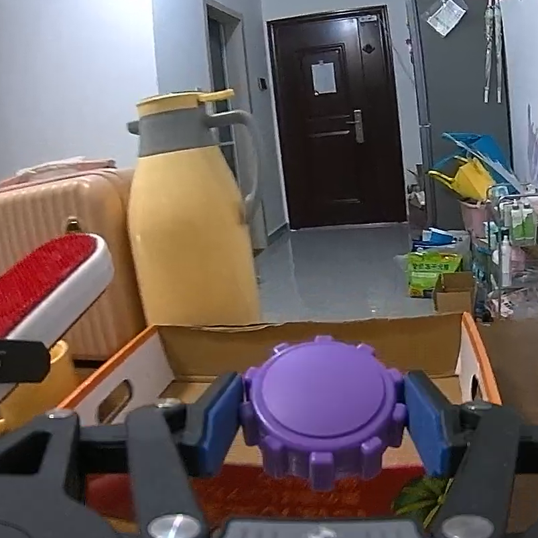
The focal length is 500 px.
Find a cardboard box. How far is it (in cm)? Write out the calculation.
Position in the image: (453, 294)
Edge pixels: (434, 291), (474, 293)
Span in the image = sqrt((474 - 434)^2 + (293 - 291)^2) = 40 px
Real span: about 18.0 cm
Distance = focal length * real span / span in the image = 500 * 18.0 / 40 = 225.0 cm
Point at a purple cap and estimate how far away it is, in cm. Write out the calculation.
Position in the image: (323, 409)
Edge pixels: (243, 431), (402, 394)
Span in the image = sqrt((402 - 243)^2 + (431 - 394)^2) = 163 px
Real span: about 4.3 cm
Distance = focal length * real span / span in the image = 500 * 4.3 / 163 = 13.2 cm
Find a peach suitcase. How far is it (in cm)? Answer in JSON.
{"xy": [3, 224], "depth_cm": 54.2}
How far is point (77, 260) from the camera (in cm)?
23.5
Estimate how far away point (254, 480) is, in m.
0.277
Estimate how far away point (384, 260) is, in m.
3.745
